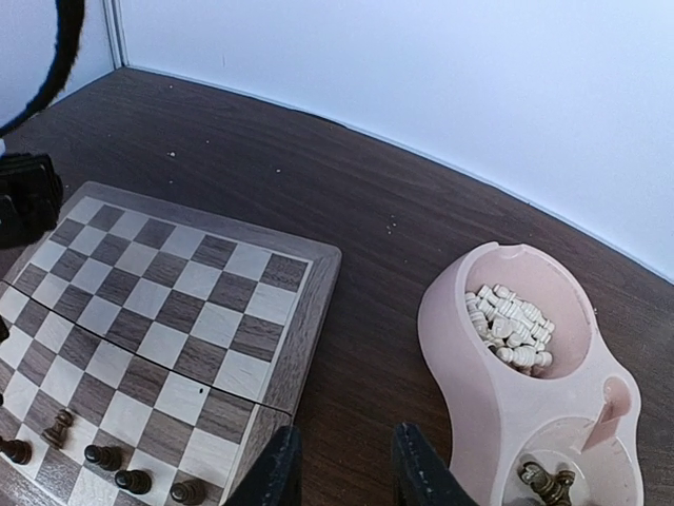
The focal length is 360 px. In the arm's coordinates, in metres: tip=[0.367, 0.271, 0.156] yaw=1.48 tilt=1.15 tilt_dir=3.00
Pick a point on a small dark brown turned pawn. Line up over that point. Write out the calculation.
Small dark brown turned pawn: at (187, 492)
Where the gripper would land: (323, 482)
Offset right in the image ≈ -0.079 m
Offset up in the image ≈ -0.017 m
Image right, in the arm's axes = (cos(yaw), sin(yaw)) = (cos(1.48), sin(1.48)) = (0.091, 0.996)
Image up, in the arm's axes = (-sin(yaw), cos(yaw)) = (-0.996, 0.091)
Move = offset right * image right + offset up * image up = -0.079 * (0.091, 0.996) + (-0.017) * (-0.996, 0.091) = (0.010, -0.080) m
Goal = tip + move = (0.367, 0.271) + (0.010, -0.080) = (0.377, 0.191) m
Length of the move = sqrt(0.010^2 + (-0.080)^2) = 0.081 m
Lined up already (within 0.02 m)? 0.081 >= 0.02, so no
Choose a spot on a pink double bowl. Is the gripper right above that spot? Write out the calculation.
Pink double bowl: at (570, 416)
Where the gripper would land: (323, 482)
Offset right in the image ≈ 0.165 m
Offset up in the image ≈ 0.022 m
Image right, in the arm's axes = (cos(yaw), sin(yaw)) = (cos(1.48), sin(1.48)) = (0.091, 0.996)
Image up, in the arm's axes = (-sin(yaw), cos(yaw)) = (-0.996, 0.091)
Move = offset right * image right + offset up * image up = 0.165 * (0.091, 0.996) + 0.022 * (-0.996, 0.091) = (-0.007, 0.166) m
Goal = tip + move = (0.367, 0.271) + (-0.007, 0.166) = (0.360, 0.437) m
Length of the move = sqrt((-0.007)^2 + 0.166^2) = 0.166 m
Lined up (within 0.02 m)? 0.166 >= 0.02, so no
